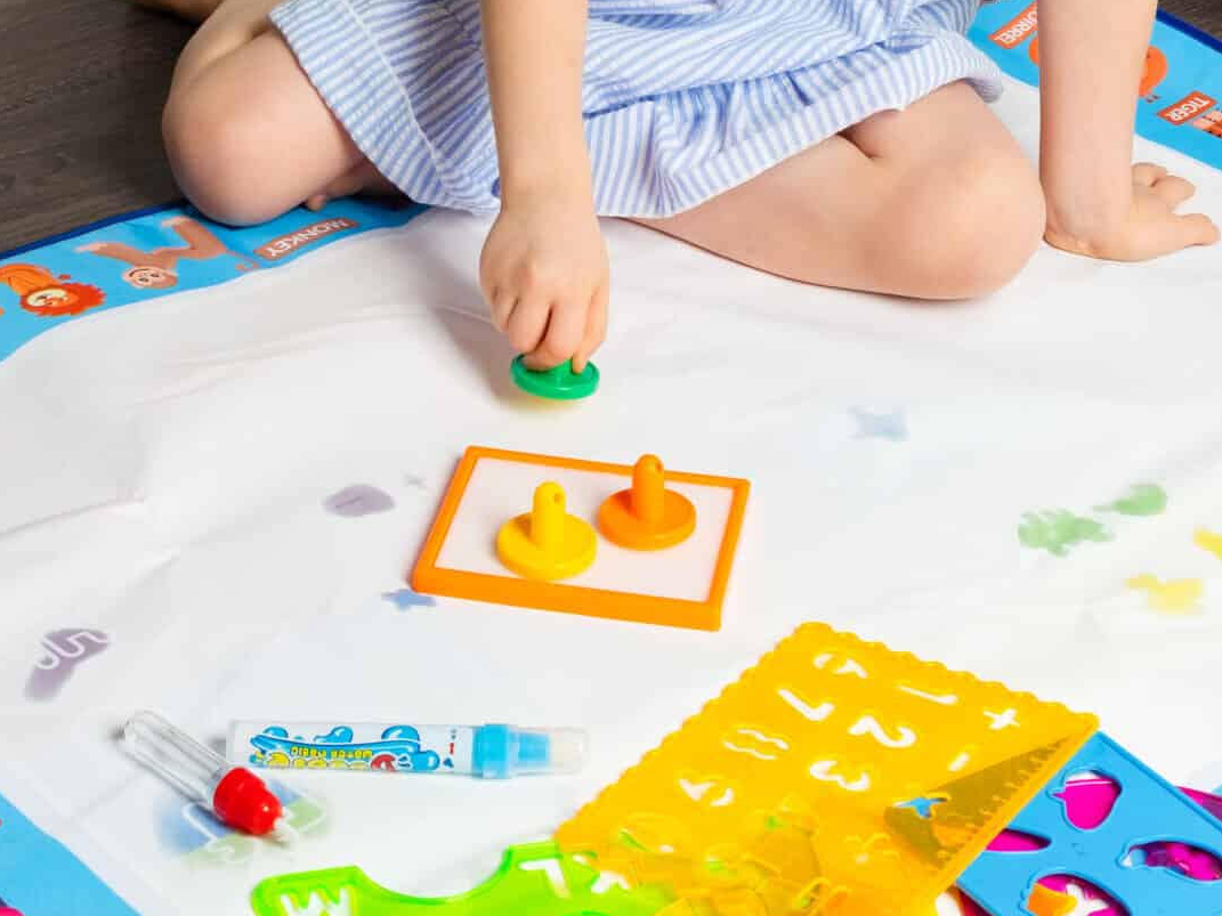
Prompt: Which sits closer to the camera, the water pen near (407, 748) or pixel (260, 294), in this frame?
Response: The water pen near (407, 748)

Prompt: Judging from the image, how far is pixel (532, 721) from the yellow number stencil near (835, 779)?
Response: About 4.5 in

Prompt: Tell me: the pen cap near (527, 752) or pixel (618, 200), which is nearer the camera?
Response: The pen cap near (527, 752)

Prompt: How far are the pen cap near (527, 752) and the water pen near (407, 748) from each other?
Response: About 1.7 in

